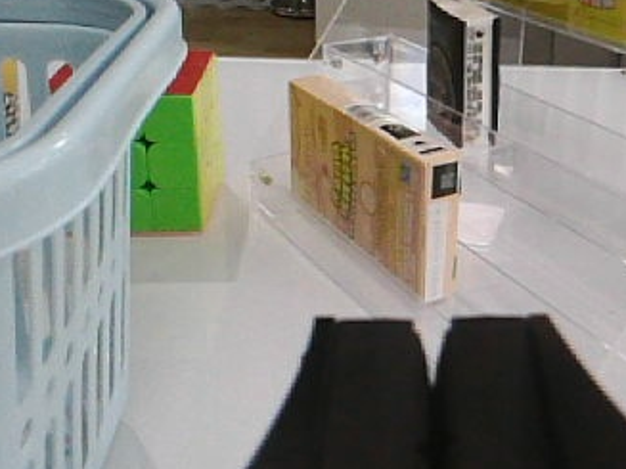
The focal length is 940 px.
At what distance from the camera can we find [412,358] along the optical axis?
0.103 m

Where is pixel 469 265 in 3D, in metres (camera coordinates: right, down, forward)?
(0.091, 0.018, 0.545)

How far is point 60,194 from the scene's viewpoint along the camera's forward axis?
0.232 metres

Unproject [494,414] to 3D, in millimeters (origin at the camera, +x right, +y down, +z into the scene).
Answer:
(18, 18, 95)

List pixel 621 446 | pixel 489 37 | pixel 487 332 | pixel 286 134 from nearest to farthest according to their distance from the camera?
pixel 621 446, pixel 487 332, pixel 489 37, pixel 286 134

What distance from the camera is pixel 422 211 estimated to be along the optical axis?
0.480 m

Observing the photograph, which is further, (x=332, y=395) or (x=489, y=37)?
(x=489, y=37)

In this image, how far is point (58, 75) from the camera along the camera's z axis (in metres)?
0.406

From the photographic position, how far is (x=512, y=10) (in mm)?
518

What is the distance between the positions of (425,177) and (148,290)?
173 millimetres

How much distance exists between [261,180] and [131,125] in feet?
1.138

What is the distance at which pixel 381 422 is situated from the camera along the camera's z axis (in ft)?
0.305

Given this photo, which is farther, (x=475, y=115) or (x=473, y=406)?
(x=475, y=115)

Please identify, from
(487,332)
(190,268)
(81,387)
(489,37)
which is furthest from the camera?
(190,268)

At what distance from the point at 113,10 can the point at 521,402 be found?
1.046 ft

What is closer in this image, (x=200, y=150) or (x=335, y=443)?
(x=335, y=443)

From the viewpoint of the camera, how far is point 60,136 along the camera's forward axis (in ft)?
0.777

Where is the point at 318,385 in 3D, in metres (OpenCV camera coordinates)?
(0.001, 0.015, 0.099)

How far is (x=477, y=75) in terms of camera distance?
19.50 inches

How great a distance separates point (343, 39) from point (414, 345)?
20.64 inches

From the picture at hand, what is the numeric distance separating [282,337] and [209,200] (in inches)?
5.81

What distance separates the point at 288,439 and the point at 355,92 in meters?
0.488

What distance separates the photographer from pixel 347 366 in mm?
102
